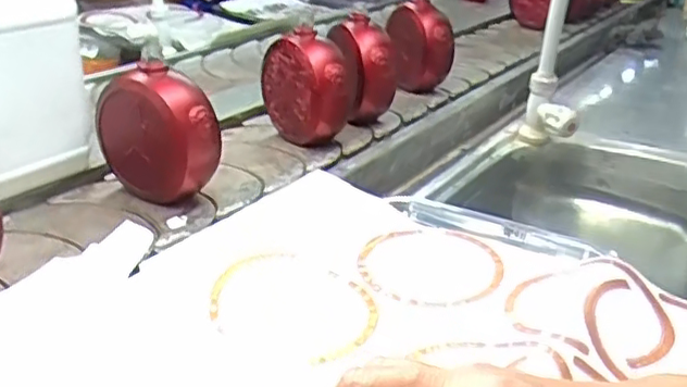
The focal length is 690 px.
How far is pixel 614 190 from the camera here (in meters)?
1.018

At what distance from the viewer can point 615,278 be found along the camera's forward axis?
590 mm

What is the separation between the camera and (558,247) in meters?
0.658

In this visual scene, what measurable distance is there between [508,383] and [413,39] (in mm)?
962

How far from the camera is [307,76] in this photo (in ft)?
2.814

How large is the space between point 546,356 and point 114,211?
46.3 centimetres

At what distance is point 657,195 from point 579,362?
0.563 metres

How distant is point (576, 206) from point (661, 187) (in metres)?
0.132

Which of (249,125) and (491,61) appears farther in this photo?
(491,61)

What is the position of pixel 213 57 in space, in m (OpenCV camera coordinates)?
(-0.241, -0.253, 1.271)

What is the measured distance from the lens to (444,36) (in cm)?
113.4

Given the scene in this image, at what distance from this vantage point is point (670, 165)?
91.6 centimetres

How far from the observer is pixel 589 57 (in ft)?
4.741

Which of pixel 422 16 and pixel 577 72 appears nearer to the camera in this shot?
pixel 422 16

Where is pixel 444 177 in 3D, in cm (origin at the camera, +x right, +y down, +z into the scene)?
(13.2, -2.1, 90.2)

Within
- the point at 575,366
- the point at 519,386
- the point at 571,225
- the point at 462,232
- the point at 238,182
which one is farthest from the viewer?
the point at 571,225

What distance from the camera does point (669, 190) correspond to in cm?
94.1

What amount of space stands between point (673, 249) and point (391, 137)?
385 millimetres

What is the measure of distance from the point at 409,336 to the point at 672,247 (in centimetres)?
45.5

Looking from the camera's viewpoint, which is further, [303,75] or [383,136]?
[383,136]

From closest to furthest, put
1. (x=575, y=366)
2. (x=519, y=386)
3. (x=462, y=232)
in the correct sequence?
(x=519, y=386) → (x=575, y=366) → (x=462, y=232)

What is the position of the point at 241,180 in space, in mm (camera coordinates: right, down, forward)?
(-119, -15, 803)

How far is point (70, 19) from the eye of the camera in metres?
0.718
